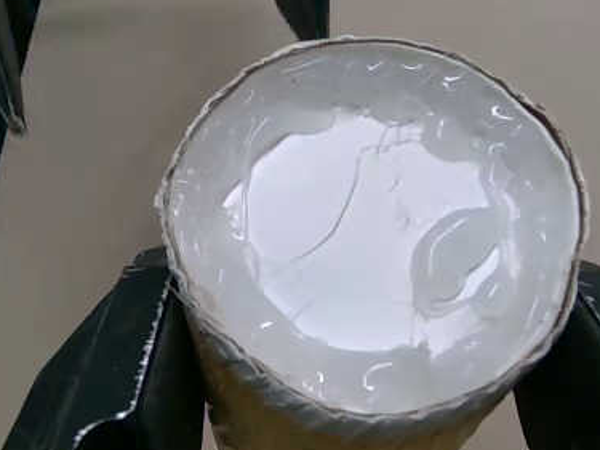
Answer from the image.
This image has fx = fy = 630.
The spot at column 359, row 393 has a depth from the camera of 6.7 centimeters.
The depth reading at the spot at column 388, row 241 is 7.7 centimeters.
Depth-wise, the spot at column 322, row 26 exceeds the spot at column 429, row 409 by 9.7 centimeters.
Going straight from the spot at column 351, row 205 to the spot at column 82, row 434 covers 4.0 centimeters.
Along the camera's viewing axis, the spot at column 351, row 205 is 8.0 centimeters out.
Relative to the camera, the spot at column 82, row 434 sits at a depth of 5.9 centimeters.
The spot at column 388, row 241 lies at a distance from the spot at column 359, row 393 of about 1.9 centimeters.
